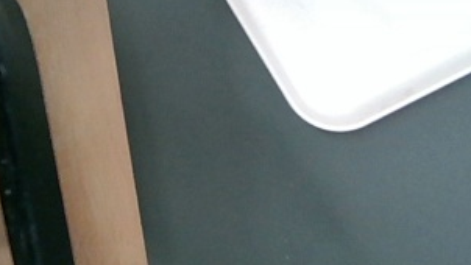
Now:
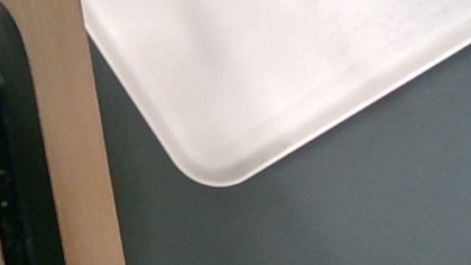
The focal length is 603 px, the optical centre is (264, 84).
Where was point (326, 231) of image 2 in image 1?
[442, 181]
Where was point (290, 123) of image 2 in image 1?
[415, 70]
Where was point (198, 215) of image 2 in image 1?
[309, 159]
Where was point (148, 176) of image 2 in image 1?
[259, 117]
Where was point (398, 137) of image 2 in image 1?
out of view
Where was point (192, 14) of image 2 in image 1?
out of view
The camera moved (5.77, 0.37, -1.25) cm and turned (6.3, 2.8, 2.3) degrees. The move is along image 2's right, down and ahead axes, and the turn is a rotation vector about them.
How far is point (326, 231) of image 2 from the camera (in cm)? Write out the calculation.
Same point in image 1: (442, 181)
Lens distortion: small
Without the rotation = (442, 181) rotated by (-6.3, -2.8, -2.3) degrees = (419, 242)
Shift in x = 419 - 326 = 93 px
Pixels from centre = 419 - 264 = 155 px
Depth = (focal length × move right - pixels from centre × move ahead) / shift = (603 × 5.77 - 155 × (-1.25)) / 93 = (3479.31 - (-193.75)) / 93 = 3673.06 / 93 = 39.5 cm
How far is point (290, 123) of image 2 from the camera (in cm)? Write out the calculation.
Same point in image 1: (415, 70)
Lens distortion: small
Without the rotation = (415, 70) rotated by (-6.3, -2.8, -2.3) degrees = (385, 131)
Shift in x = 385 - 290 = 95 px
Pixels from centre = 385 - 264 = 121 px
Depth = (focal length × move right - pixels from centre × move ahead) / shift = (603 × 5.77 - 121 × (-1.25)) / 95 = (3479.31 - (-151.25)) / 95 = 3630.56 / 95 = 38.2 cm
